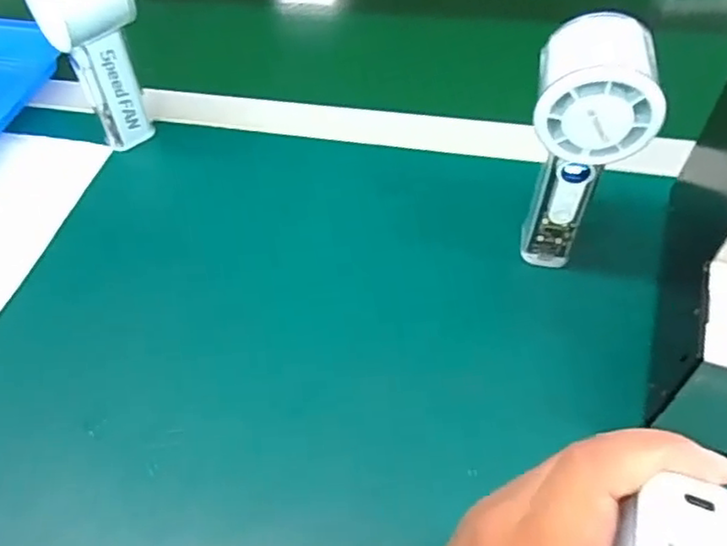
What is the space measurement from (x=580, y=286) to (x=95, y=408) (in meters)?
0.317

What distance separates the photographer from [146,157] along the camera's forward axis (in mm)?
506

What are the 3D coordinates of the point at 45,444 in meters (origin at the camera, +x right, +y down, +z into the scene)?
(-0.189, 0.101, 0.358)

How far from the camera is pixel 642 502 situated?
0.181 meters

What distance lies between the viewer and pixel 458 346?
0.421m

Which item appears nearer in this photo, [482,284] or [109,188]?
[482,284]

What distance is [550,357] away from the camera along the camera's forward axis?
1.354ft

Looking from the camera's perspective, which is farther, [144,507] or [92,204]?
[92,204]

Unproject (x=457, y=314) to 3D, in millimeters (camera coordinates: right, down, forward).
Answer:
(61, 28, 430)

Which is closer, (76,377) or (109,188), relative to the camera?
(76,377)

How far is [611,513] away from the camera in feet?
0.593

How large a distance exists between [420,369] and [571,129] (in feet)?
0.572

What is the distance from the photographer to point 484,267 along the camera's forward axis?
17.29 inches

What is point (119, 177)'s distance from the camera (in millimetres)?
491

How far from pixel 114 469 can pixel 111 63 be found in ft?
0.967

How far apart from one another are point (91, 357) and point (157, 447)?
2.91 inches

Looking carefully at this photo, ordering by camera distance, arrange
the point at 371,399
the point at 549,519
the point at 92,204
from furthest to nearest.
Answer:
1. the point at 92,204
2. the point at 371,399
3. the point at 549,519

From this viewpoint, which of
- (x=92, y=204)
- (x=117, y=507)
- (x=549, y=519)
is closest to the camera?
(x=549, y=519)

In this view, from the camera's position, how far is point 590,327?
418mm

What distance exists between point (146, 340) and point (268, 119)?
0.729 ft

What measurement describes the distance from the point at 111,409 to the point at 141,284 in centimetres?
9.4

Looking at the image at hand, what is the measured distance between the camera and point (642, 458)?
0.184 m

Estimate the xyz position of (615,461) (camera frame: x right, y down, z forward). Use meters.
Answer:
(0.068, 0.052, 0.184)
